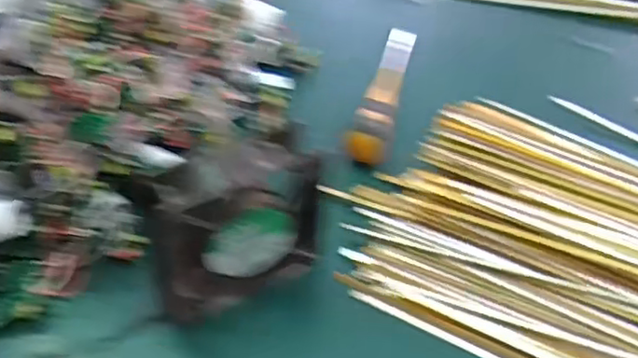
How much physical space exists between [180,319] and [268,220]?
0.099 meters

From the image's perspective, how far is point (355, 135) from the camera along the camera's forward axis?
583 mm

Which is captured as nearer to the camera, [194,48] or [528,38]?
[194,48]

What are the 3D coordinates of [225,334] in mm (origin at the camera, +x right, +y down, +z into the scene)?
(-68, 113, 475)

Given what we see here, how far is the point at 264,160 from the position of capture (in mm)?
428

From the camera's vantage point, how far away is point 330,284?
1.631 feet

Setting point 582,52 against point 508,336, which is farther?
point 582,52

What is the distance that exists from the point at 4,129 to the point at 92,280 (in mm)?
125

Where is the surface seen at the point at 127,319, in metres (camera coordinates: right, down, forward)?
(-0.136, 0.100, 0.464)

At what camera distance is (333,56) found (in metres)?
0.934

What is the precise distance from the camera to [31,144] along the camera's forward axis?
46.5 centimetres

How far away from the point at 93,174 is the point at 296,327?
0.640 feet

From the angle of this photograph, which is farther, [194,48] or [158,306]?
[194,48]

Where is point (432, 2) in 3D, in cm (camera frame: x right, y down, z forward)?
(17.1, -26.6, 98.2)

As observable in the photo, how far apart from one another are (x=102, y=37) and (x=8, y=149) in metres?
0.112

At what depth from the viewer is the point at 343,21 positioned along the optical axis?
0.965m

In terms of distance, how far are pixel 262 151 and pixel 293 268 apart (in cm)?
11.0

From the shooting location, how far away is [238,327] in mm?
478

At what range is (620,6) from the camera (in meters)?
0.882

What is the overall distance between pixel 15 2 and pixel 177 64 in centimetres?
14.7

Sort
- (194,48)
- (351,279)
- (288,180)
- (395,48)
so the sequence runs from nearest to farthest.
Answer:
(288,180)
(351,279)
(194,48)
(395,48)

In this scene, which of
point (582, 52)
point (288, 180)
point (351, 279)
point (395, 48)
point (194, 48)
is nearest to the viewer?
point (288, 180)

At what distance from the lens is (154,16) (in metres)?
0.523
